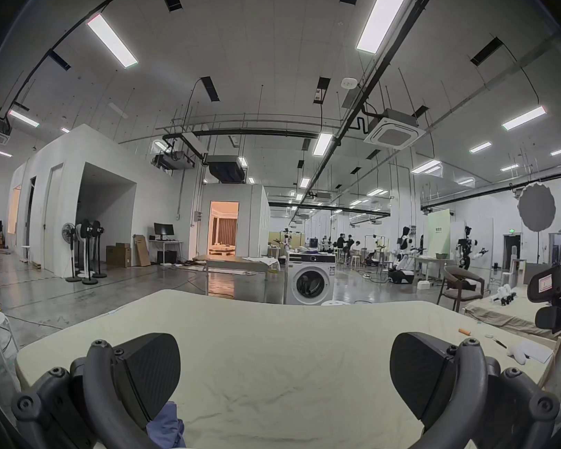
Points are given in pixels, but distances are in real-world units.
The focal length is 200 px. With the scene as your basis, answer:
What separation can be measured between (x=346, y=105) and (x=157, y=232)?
7.095 m

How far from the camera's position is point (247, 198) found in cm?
749.3

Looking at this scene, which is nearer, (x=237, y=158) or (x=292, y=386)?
(x=292, y=386)

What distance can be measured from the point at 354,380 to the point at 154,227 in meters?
6.619

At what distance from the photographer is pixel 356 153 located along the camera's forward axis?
8.489 meters

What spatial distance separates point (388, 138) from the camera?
3606mm

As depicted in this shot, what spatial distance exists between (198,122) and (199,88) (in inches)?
73.00

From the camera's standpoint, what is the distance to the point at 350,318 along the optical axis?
0.957m

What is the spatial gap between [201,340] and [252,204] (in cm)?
700.8

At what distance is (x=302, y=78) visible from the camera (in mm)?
4462

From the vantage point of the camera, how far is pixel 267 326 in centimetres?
84.3

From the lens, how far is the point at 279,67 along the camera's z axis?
4110mm

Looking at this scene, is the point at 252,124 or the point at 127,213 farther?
the point at 252,124

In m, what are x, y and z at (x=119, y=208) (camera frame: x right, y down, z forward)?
(-4.697, -0.557, 4.462)

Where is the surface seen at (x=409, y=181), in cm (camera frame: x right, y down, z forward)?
(529.1, -185.2, 687.4)

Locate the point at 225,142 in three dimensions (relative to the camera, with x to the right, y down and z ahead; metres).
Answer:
(-2.471, -3.698, 8.091)

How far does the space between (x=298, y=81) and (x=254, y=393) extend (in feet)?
20.342

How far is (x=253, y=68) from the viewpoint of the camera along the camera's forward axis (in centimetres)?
415.6

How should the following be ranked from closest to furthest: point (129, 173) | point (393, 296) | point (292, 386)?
point (292, 386) → point (393, 296) → point (129, 173)

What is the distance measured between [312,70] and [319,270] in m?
5.006

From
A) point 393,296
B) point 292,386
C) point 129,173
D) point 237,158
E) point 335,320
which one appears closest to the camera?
point 292,386

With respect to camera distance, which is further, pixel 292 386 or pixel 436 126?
pixel 436 126

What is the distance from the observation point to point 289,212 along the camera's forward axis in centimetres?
907.4
